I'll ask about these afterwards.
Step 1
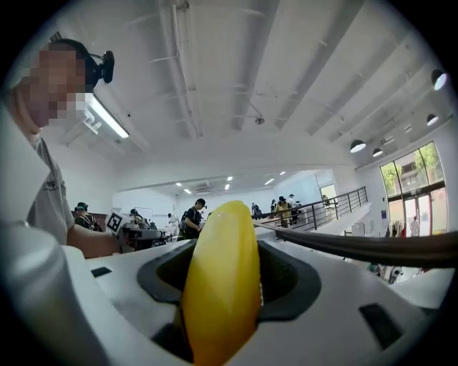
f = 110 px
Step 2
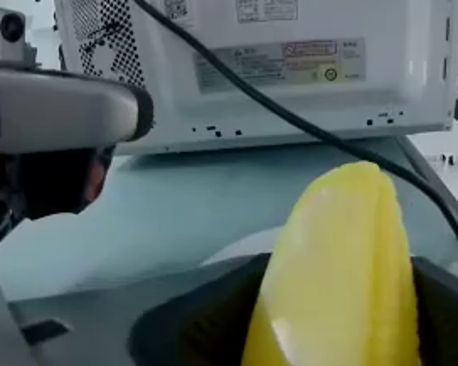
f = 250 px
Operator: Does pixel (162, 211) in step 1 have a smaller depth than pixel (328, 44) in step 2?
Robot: No
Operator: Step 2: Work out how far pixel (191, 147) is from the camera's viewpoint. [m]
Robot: 0.29
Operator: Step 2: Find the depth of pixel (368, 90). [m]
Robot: 0.17
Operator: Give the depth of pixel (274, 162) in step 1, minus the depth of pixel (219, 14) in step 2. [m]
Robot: 2.81
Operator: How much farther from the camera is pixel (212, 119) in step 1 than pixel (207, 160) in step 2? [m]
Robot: 2.23
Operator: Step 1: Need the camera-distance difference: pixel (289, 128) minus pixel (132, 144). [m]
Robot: 1.00
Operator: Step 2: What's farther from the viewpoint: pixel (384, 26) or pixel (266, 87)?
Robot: pixel (266, 87)
